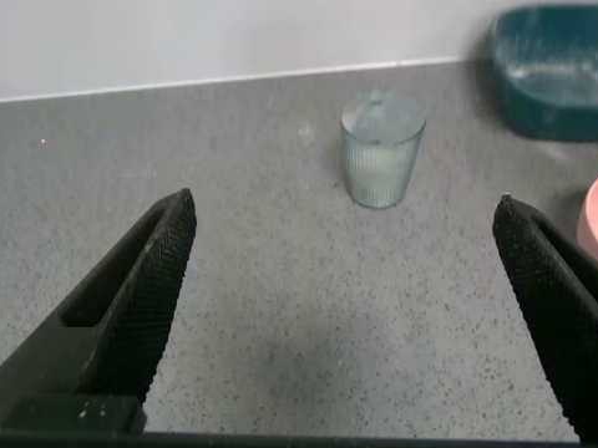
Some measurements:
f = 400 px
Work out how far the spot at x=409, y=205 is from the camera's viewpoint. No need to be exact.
18 inches
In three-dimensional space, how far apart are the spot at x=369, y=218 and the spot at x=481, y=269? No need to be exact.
5 inches
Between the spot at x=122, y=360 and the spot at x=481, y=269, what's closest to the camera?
The spot at x=122, y=360
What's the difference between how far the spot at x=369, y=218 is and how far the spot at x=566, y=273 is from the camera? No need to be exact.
14 inches
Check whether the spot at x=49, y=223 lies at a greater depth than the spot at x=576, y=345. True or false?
True
